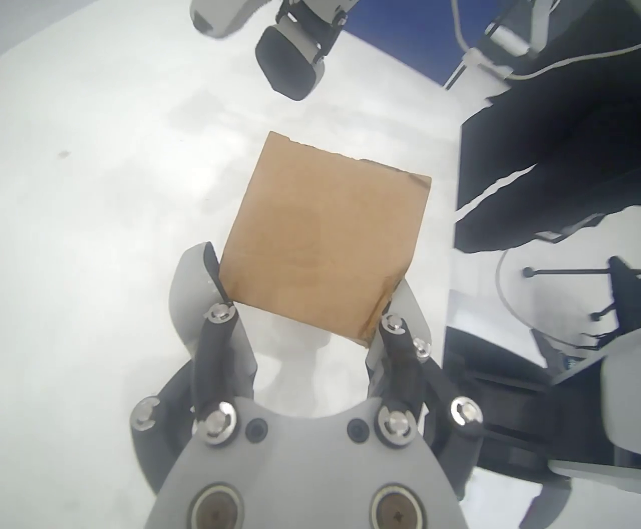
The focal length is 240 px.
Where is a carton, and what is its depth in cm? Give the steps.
Pixel: (324, 239)
Endpoints: (240, 207), (409, 265)
Size in pixels = √((409 - 240)² + (265 - 207)²) = 179 px
True size ≈ 8.4 cm
Distance = focal length × true size / size in pixels = 240 × 8.4 / 179 = 11.3 cm
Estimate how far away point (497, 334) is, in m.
0.679
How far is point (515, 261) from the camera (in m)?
1.362
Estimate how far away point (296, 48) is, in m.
0.183
